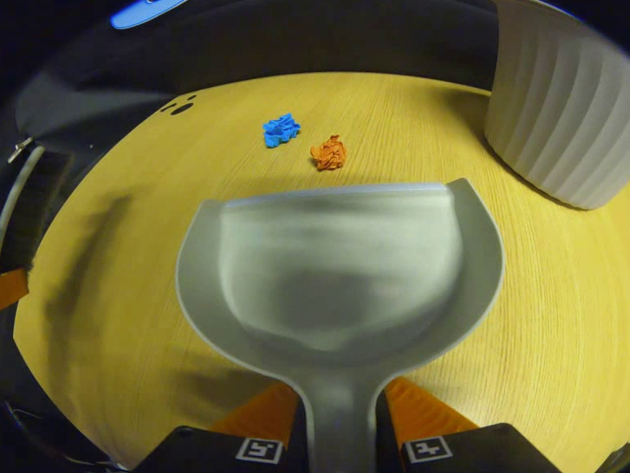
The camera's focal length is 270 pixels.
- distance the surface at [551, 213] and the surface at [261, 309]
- 269 mm
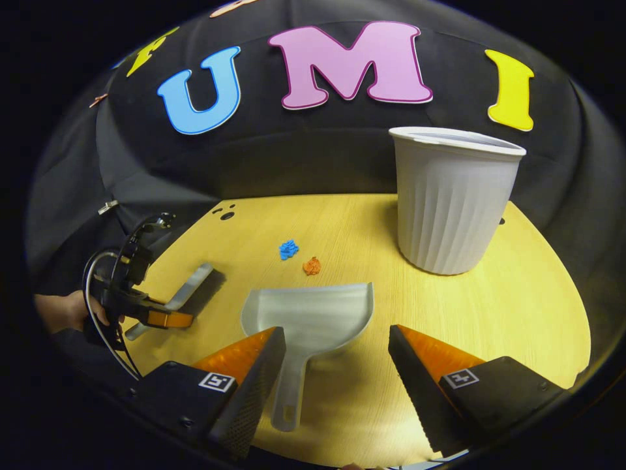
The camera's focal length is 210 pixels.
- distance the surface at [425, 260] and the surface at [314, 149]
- 411 mm
